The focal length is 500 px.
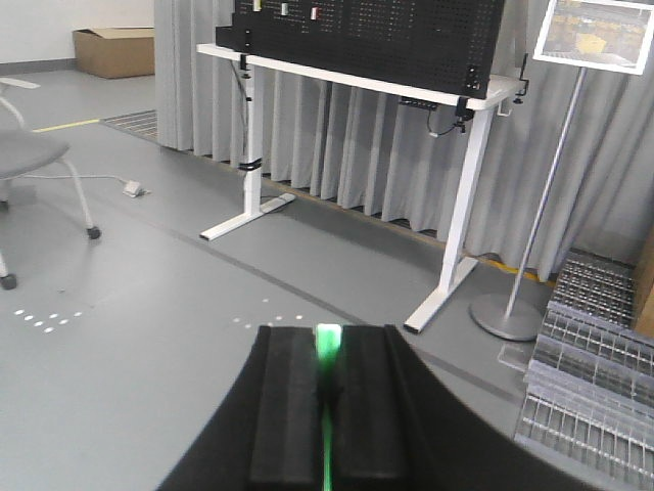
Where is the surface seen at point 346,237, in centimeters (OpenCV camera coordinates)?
(10.3, 4.3, 239.8)

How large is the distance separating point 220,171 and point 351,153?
36.27 inches

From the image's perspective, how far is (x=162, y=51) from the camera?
9.995ft

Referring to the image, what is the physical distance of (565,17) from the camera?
1.472 m

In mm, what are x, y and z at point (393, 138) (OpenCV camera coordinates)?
(316, -415, 2330)

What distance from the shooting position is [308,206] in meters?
2.677

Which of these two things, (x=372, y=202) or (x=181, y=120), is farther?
(x=181, y=120)

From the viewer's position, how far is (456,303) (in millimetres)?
1987

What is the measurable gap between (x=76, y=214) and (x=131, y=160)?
0.753m

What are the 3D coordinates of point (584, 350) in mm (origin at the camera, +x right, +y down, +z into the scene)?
(781, 367, 1538)

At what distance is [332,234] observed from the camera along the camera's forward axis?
2408 mm

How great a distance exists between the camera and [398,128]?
2306mm

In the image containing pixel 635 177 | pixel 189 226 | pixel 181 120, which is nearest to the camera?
pixel 635 177

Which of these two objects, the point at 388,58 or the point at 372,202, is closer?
the point at 388,58

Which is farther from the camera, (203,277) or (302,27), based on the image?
(203,277)

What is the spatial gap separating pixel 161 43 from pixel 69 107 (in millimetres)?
1357

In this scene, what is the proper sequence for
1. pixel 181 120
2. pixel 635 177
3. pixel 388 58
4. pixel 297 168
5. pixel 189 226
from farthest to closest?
pixel 181 120
pixel 297 168
pixel 189 226
pixel 635 177
pixel 388 58

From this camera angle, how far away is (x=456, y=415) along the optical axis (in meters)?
0.084

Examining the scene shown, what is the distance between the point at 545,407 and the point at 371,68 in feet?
3.835

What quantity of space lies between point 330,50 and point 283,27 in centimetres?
20.3

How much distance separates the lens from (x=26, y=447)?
1.260 metres

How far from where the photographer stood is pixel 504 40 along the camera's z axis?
1.798m

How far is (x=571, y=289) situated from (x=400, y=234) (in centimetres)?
86.3
